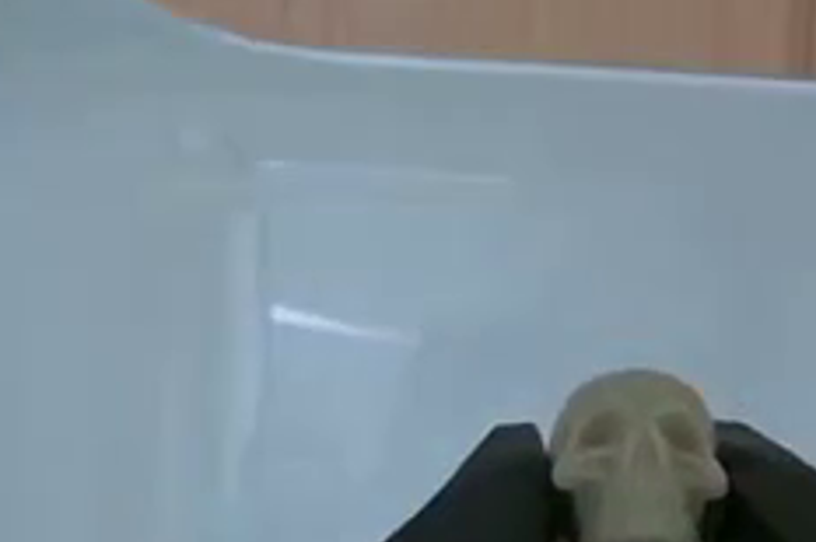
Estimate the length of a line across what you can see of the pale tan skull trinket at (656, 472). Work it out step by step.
True span ≈ 1.3 cm
Endpoints: (566, 495), (715, 457)
Apparent span = √((715 - 566)² + (495 - 457)²) = 154 px
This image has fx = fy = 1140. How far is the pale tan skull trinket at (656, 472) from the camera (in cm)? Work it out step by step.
Distance from the camera = focal length · true span / apparent span = 1140 · 1.3 / 154 = 9.6 cm
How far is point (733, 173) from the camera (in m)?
0.204
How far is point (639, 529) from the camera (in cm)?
9.1
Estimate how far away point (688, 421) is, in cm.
9.9
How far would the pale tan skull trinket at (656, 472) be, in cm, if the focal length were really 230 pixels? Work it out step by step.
Distance from the camera = focal length · true span / apparent span = 230 · 1.3 / 154 = 1.9 cm
